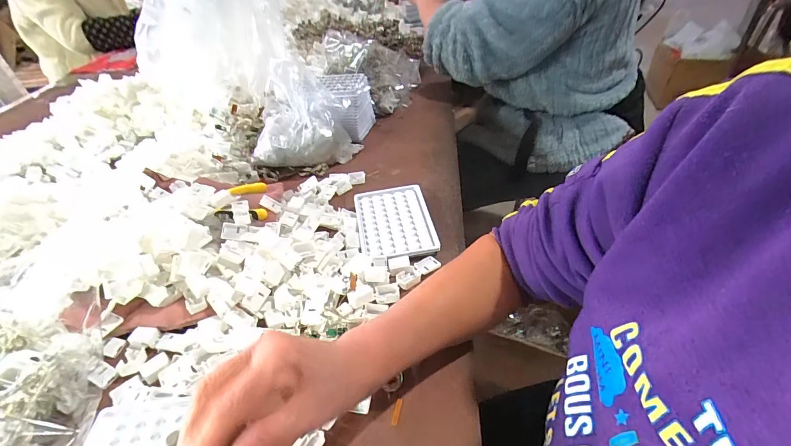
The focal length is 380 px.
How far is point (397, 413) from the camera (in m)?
0.319
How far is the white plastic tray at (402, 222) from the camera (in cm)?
50.1
